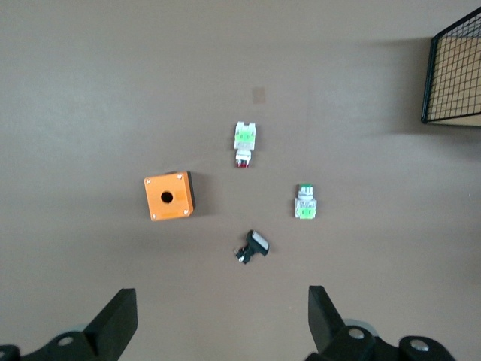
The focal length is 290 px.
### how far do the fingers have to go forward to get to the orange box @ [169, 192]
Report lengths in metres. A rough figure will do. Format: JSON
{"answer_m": 0.35}

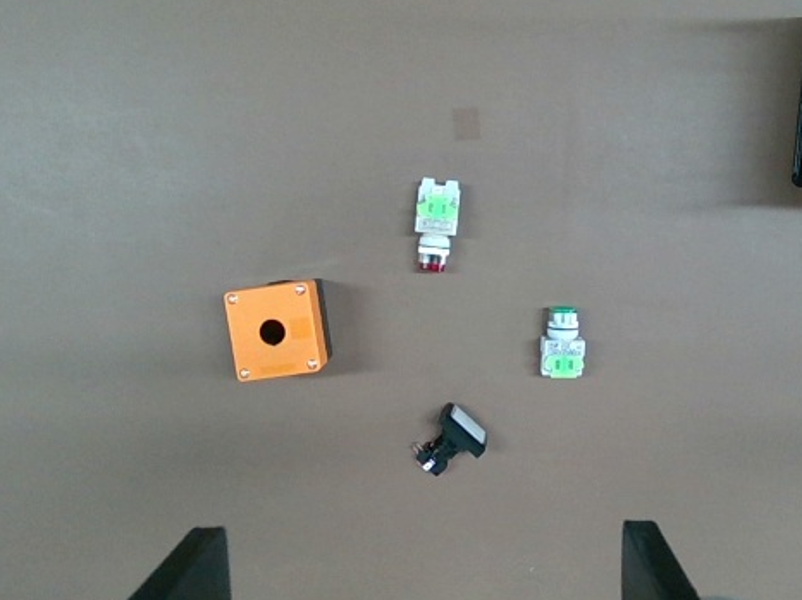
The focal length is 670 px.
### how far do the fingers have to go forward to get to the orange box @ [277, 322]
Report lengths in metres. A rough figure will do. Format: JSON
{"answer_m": 0.40}

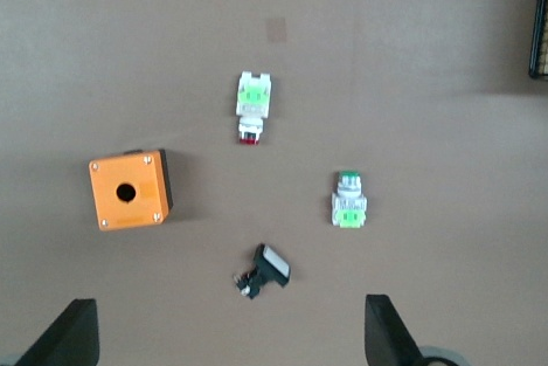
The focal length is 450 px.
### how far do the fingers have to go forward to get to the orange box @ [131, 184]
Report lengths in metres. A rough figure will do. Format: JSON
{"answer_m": 0.32}

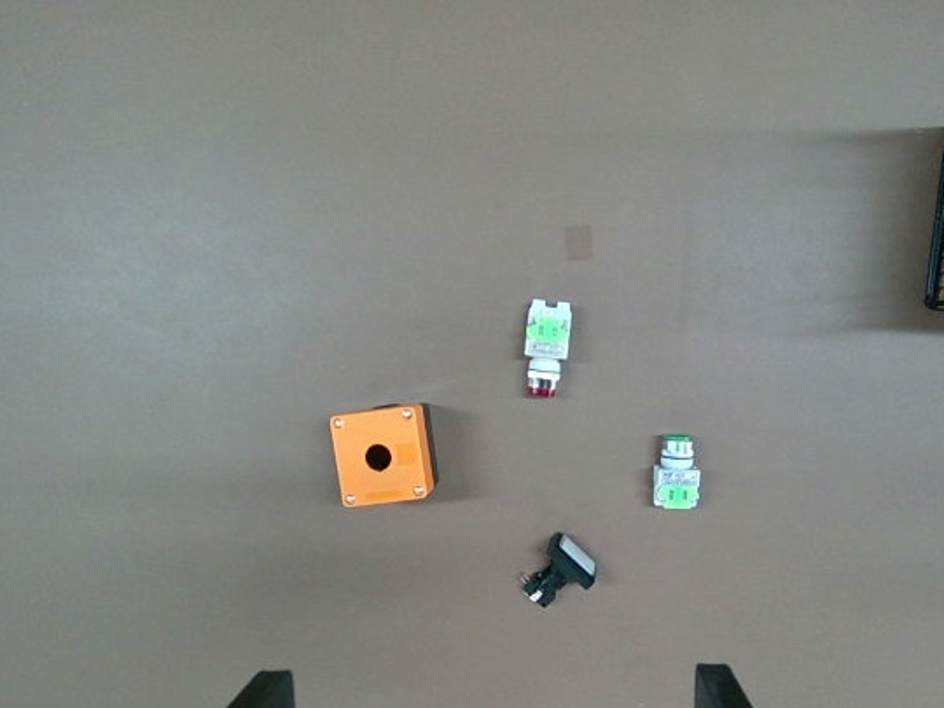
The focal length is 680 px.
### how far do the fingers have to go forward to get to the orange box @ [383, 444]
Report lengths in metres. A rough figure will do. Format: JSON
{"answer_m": 0.39}

